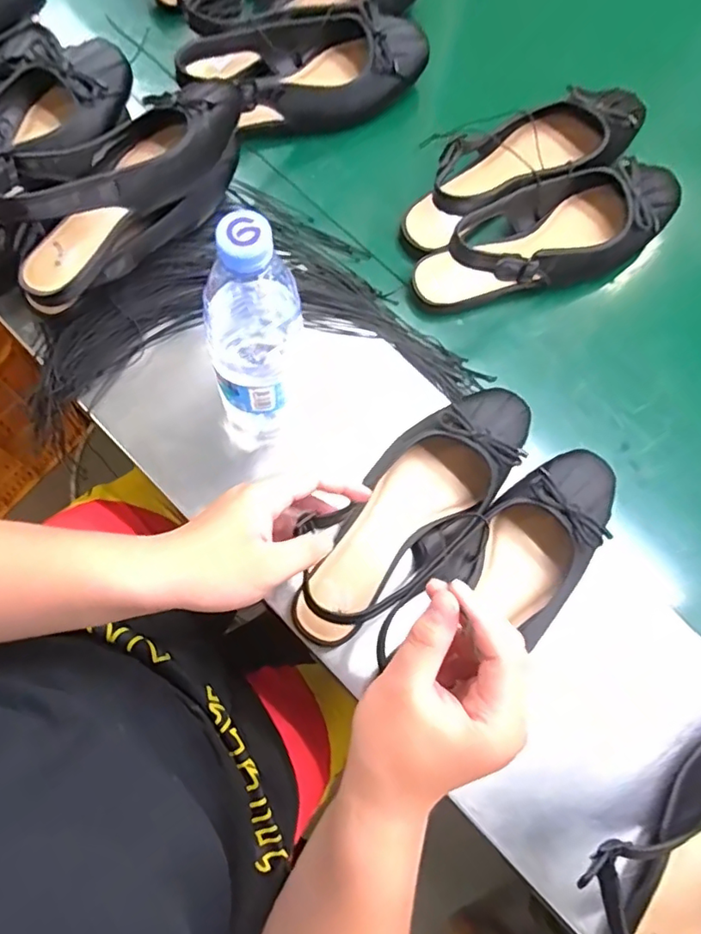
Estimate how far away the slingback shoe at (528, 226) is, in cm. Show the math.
Opposite edges: (412, 274), (680, 202)
True span across the line of sight ≈ 25.8 cm
Span in the image = sqrt((680 - 412)^2 + (274 - 202)^2) = 278 px
Focal length ≈ 560 px
Distance = focal length * true span / span in the image = 560 * 25.8 / 278 = 52.0 cm
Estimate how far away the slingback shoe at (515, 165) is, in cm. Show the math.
Opposite edges: (400, 230), (645, 106)
True span across the line of sight ≈ 26.6 cm
Span in the image = sqrt((645 - 400)^2 + (230 - 106)^2) = 275 px
Distance = focal length * true span / span in the image = 560 * 26.6 / 275 = 54.2 cm
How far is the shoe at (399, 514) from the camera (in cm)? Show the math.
Opposite edges: (512, 392), (301, 637)
True span across the line of sight ≈ 26.0 cm
Span in the image = sqrt((512 - 301)^2 + (637 - 392)^2) = 323 px
Distance = focal length * true span / span in the image = 560 * 26.0 / 323 = 45.1 cm
